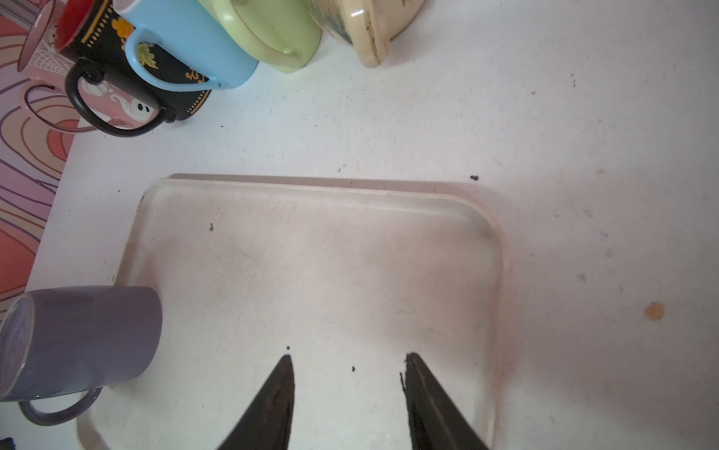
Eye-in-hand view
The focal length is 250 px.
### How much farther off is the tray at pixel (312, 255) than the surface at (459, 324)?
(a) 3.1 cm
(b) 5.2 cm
b

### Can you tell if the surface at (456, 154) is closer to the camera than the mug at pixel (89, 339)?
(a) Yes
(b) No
a

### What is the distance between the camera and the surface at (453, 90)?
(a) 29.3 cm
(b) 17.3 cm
b

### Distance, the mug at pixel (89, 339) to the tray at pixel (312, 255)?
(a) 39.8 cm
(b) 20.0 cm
b

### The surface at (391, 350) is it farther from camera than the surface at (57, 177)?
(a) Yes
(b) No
b

